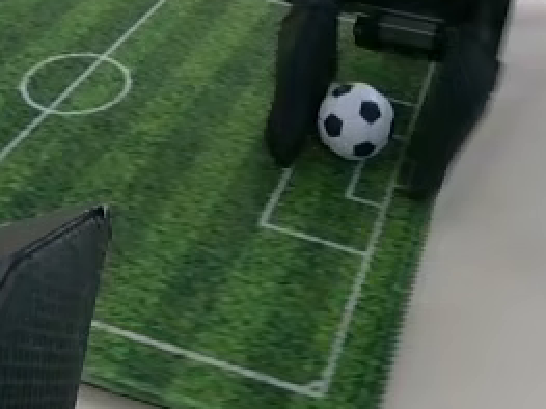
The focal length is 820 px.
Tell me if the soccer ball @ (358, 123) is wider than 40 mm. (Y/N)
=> N
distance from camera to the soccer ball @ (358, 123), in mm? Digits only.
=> 243
